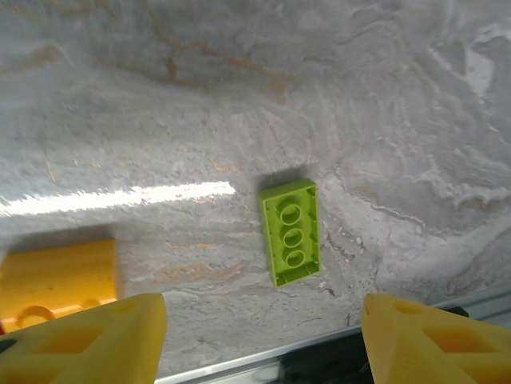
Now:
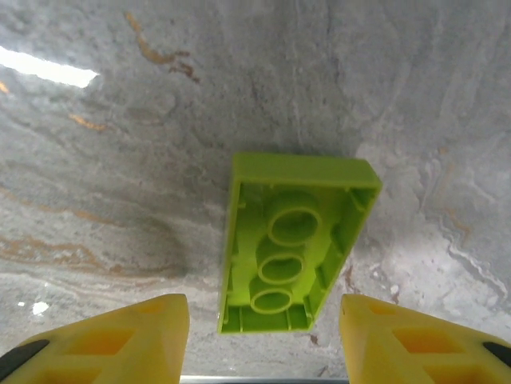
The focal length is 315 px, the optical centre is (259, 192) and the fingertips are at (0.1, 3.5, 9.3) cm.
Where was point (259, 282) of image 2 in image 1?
[286, 249]
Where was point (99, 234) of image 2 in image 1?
[206, 253]
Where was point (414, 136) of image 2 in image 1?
[324, 161]
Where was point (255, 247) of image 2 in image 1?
[278, 231]
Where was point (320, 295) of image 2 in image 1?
[316, 246]
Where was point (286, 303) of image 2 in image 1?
[303, 258]
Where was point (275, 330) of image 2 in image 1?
[303, 276]
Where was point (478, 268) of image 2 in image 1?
[395, 212]
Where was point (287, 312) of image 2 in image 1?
[306, 266]
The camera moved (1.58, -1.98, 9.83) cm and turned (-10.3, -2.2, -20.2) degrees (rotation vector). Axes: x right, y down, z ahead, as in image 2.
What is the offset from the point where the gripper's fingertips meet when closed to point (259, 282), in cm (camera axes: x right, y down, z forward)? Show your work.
Same point in image 1: (286, 249)
Lens distortion: small
Corrected for the turn = (286, 249) rotated by (10.3, 2.2, 20.2) degrees = (286, 201)
Disparity in y = 201 - 282 = -81 px
Pixels from centre = 201 - 192 = 9 px
Depth = (focal length × move down - pixels from centre × move ahead) / disparity = (315 × (-1.98) - 9 × 9.83) / (-81) = (-623.7 - 88.47) / (-81) = -712.17 / (-81) = 8.8 cm
Right of the camera = (x - centre x) × depth / focal length = (259 - 259) × 8.8 / 315 = 0.0 cm
Down from the camera = (y - centre y) × depth / focal length = (282 - 192) × 8.8 / 315 = 2.5 cm
From the fingertips = (right, down, depth) - fingertips = (0.0, 2.5, 8.8) - (0.1, 3.5, 9.3) = (-0.1, -1.0, -0.5) cm
If I closed now, would that point be between the fingertips? maybe
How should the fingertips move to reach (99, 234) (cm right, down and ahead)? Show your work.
Same point in image 1: (206, 253)
Lens distortion: small
Corrected for the turn = (206, 253) rotated by (10.3, 2.2, 20.2) degrees = (211, 177)
Disparity in x = 211 - 99 = 112 px
Pixels from centre = 211 - 259 = -48 px
Depth = (focal length × move right - pixels from centre × move ahead) / disparity = (315 × 1.58 - (-48) × 9.83) / 112 = (497.7 - (-471.84)) / 112 = 969.54 / 112 = 8.7 cm
Right of the camera = (x - centre x) × depth / focal length = (99 - 259) × 8.7 / 315 = -4.4 cm
Down from the camera = (y - centre y) × depth / focal length = (234 - 192) × 8.7 / 315 = 1.2 cm
From the fingertips = (right, down, depth) - fingertips = (-4.4, 1.2, 8.7) - (0.1, 3.5, 9.3) = (-4.5, -2.3, -0.6) cm
If I closed now, would that point be between the fingertips? no
